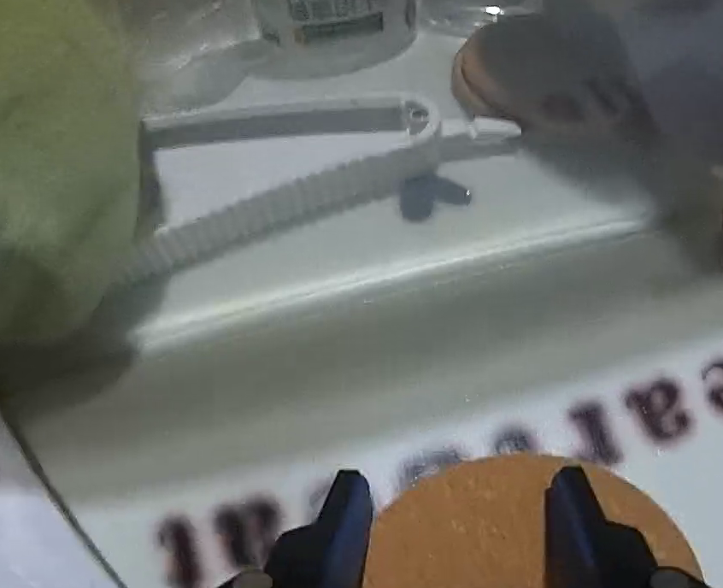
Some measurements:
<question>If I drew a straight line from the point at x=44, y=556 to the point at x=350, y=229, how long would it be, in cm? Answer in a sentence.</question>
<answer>From the point at x=44, y=556 to the point at x=350, y=229 it is 14.4cm.</answer>
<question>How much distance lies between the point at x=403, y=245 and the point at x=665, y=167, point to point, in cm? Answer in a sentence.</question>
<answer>The direct distance between the point at x=403, y=245 and the point at x=665, y=167 works out to 10.6cm.</answer>
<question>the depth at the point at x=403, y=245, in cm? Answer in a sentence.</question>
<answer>The estimated depth of the point at x=403, y=245 from the camera is 17.4cm.</answer>
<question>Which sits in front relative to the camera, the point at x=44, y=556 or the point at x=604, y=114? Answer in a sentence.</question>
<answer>In this photo, of the point at x=44, y=556 and the point at x=604, y=114, the one closer to the camera is the point at x=44, y=556.</answer>
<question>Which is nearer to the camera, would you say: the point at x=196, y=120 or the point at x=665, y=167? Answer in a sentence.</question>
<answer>Between the point at x=196, y=120 and the point at x=665, y=167, the lens is nearest to the point at x=665, y=167.</answer>
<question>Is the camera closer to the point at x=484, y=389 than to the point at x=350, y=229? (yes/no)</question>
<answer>yes</answer>
